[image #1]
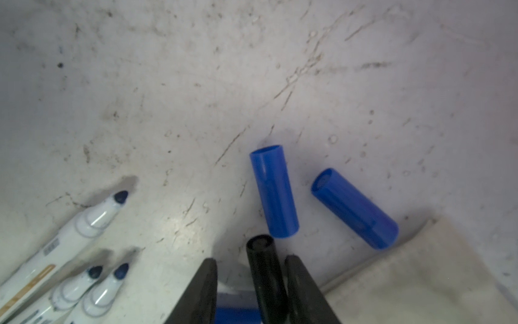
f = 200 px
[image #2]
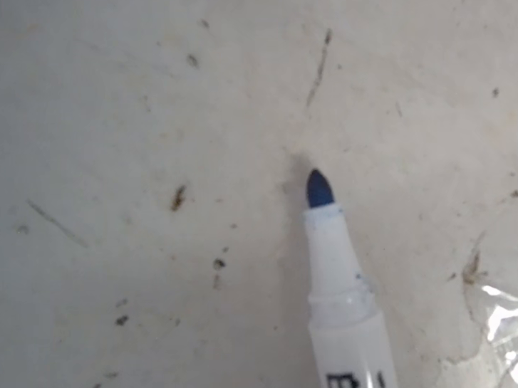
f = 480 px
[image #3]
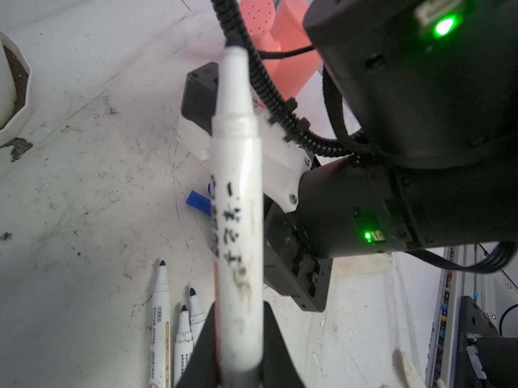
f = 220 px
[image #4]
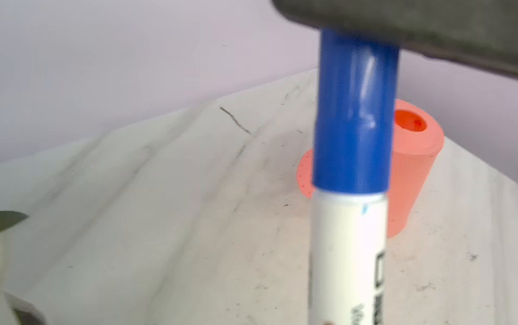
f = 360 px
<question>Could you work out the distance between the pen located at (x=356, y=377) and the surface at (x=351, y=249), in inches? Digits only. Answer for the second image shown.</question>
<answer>0.9</answer>
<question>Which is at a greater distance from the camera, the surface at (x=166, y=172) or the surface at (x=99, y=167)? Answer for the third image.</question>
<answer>surface at (x=166, y=172)</answer>
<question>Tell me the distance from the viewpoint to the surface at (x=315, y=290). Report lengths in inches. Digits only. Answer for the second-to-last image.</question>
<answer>5.4</answer>
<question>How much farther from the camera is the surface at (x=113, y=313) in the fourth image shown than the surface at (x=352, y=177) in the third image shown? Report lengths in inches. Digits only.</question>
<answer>7.9</answer>
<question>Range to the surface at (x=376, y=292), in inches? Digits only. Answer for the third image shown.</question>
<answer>12.2</answer>
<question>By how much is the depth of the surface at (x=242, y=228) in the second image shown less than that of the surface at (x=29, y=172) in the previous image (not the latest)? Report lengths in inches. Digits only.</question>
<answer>2.6</answer>
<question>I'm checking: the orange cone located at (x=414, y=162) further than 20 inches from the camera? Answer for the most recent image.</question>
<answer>nope</answer>
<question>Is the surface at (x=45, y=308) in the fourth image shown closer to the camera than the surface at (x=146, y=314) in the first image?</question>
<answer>nope</answer>
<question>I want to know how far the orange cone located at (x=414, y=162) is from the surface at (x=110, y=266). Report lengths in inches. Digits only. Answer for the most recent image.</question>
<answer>11.2</answer>
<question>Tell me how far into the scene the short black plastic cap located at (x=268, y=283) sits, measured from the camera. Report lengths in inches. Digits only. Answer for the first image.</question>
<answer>3.5</answer>
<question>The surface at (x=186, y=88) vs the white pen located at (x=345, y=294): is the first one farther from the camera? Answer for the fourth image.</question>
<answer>yep</answer>
